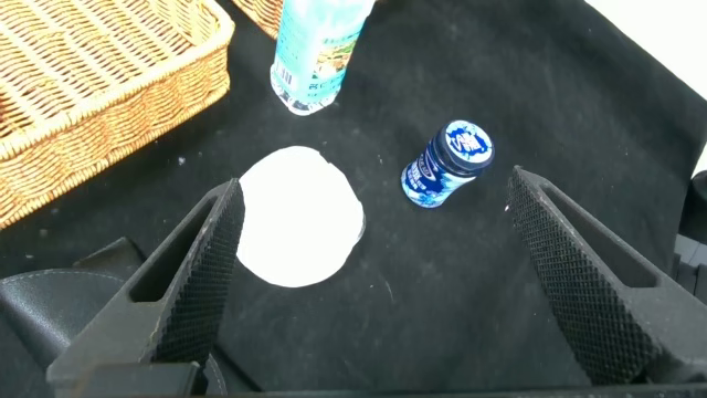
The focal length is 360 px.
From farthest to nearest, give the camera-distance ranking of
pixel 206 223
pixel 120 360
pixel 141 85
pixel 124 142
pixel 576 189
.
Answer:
pixel 576 189 → pixel 124 142 → pixel 141 85 → pixel 206 223 → pixel 120 360

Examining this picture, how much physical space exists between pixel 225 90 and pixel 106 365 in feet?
0.972

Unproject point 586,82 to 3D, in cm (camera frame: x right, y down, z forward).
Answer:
(34.7, -16.7, 51.2)

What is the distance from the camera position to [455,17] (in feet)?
1.580

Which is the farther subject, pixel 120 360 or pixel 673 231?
pixel 673 231

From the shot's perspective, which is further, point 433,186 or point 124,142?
point 433,186

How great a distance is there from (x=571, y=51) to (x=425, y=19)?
24.9cm

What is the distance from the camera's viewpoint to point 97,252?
9.45 inches

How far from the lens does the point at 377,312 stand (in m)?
0.282

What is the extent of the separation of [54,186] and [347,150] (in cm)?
22.5

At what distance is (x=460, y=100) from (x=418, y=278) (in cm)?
22.5

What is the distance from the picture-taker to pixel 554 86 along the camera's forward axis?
48.5cm

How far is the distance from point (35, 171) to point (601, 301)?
0.948ft

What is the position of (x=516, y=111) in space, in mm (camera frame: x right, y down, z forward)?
(209, -107, 438)

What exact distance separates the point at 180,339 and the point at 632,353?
0.307 feet

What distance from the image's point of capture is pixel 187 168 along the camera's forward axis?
0.931 ft

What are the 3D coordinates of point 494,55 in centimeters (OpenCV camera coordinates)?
(19.6, -18.8, 47.1)

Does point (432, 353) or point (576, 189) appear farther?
point (576, 189)

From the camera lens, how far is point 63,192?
0.816ft

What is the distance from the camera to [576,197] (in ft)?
1.335

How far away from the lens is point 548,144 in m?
0.431

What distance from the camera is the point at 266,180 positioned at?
0.269m

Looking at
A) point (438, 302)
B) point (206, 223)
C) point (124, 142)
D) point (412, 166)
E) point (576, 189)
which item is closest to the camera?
point (206, 223)
